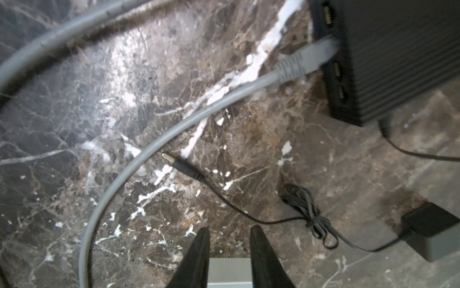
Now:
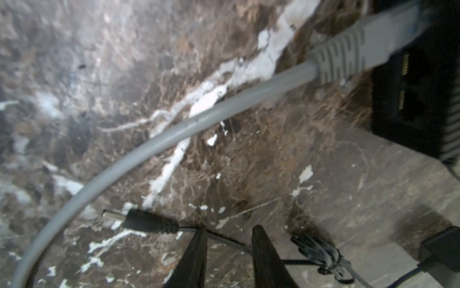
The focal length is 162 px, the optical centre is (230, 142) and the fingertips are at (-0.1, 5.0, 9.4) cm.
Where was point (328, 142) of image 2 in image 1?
[300, 123]
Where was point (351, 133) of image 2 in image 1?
[315, 117]
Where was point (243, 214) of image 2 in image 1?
[243, 178]
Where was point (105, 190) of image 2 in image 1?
[154, 153]
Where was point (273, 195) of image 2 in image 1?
[264, 164]
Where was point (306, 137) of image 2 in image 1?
[283, 120]
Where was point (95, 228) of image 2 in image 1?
[144, 183]
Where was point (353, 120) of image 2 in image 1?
[315, 107]
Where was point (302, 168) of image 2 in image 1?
[283, 143]
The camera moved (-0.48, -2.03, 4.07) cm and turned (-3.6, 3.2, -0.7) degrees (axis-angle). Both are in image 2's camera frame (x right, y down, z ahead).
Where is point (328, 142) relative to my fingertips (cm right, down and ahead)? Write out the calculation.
In image 1: (300, 123)
Lens distortion: small
Without the rotation = (300, 123) rotated by (3.6, -3.2, 0.7) degrees = (290, 114)
Shift in x = 290 − 328 = -38 px
Pixels from centre = 290 − 230 = 60 px
Depth = (focal length × move right − pixels from centre × move ahead) ÷ shift = (162 × (-0.48) − 60 × 4.07) ÷ (-38) = (-77.76 − 244.2) ÷ (-38) = -321.96 ÷ (-38) = 8.5 cm
Right of the camera = (x − centre x) × depth ÷ focal length = (328 − 230) × 8.5 ÷ 162 = 5.1 cm
Down from the camera = (y − centre y) × depth ÷ focal length = (142 − 142) × 8.5 ÷ 162 = 0.0 cm
From the fingertips = (right, down, depth) − fingertips = (5.1, 0.0, 8.5) − (-0.1, 5.0, 9.4) = (5.2, -5.0, -0.9) cm
Is that point where the fingertips would close? no
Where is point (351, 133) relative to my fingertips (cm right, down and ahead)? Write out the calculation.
In image 1: (315, 117)
Lens distortion: small
Without the rotation = (315, 117) rotated by (3.6, -3.2, 0.7) degrees = (305, 108)
Shift in x = 305 − 351 = -46 px
Pixels from centre = 305 − 230 = 75 px
Depth = (focal length × move right − pixels from centre × move ahead) ÷ shift = (162 × (-0.48) − 75 × 4.07) ÷ (-46) = (-77.76 − 305.25) ÷ (-46) = -383.01 ÷ (-46) = 8.3 cm
Right of the camera = (x − centre x) × depth ÷ focal length = (351 − 230) × 8.3 ÷ 162 = 6.2 cm
Down from the camera = (y − centre y) × depth ÷ focal length = (133 − 142) × 8.3 ÷ 162 = -0.5 cm
From the fingertips = (right, down, depth) − fingertips = (6.2, -0.5, 8.3) − (-0.1, 5.0, 9.4) = (6.3, -5.5, -1.1) cm
Is that point where the fingertips would close? no
